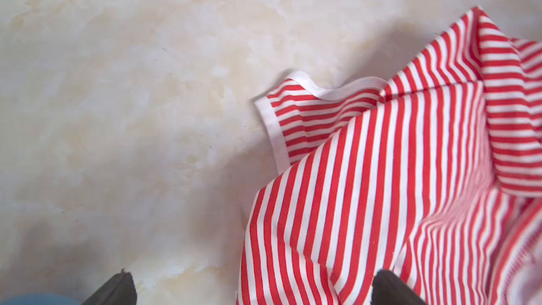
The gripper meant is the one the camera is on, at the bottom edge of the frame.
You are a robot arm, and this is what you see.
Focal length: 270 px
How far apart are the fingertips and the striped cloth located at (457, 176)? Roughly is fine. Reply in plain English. Distance from the claw tips to the striped cloth located at (457, 176) is estimated at 18 cm.
